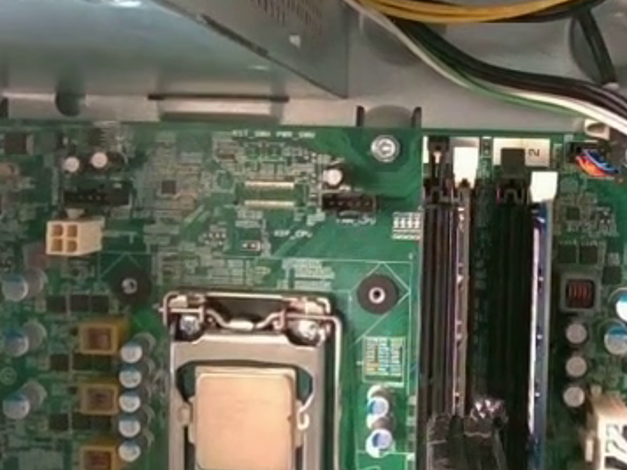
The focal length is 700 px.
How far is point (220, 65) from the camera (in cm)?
14.0
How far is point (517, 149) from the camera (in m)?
0.195
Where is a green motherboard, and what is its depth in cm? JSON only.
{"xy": [264, 199], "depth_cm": 20.7}
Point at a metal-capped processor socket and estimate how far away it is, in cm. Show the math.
Position in the image: (246, 416)
Opposite edges: (190, 421), (294, 424)
Apparent span = √((294 − 190)² + (424 − 421)²) = 104 px
Actual span ≈ 3.1 cm
Depth = focal length × actual span ÷ apparent span = 700 × 3.1 ÷ 104 = 20.9 cm
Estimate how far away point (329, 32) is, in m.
0.182
